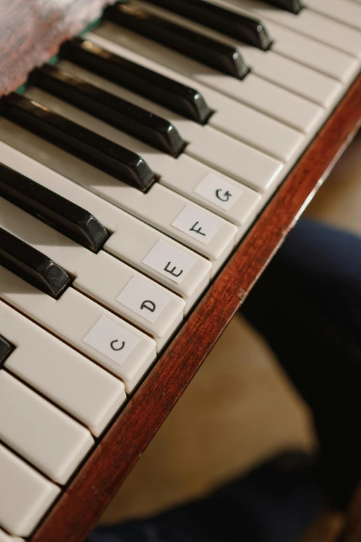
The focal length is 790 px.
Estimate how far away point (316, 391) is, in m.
0.515
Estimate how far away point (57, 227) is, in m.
0.379
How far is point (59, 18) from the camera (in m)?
0.422
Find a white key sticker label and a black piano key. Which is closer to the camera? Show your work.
White key sticker label: pixel (111, 340), depth ≈ 35.1 cm
Black piano key: pixel (110, 109), depth ≈ 41.4 cm
Depths: 35.1 < 41.4
Closer to the camera: white key sticker label
